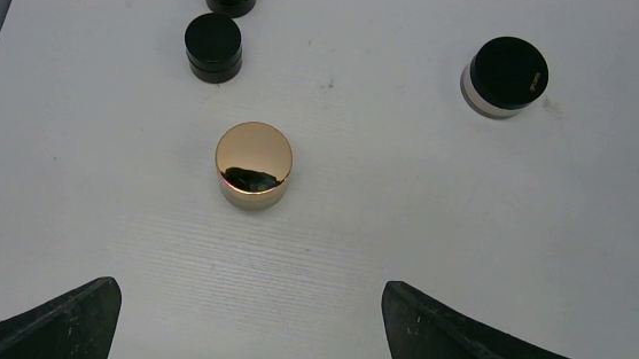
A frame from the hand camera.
A grasp on the round gold-topped compact requires a jaw opening of about 5.1 centimeters.
Judging by eye, the round gold-topped compact is 31.4 centimeters from the camera.
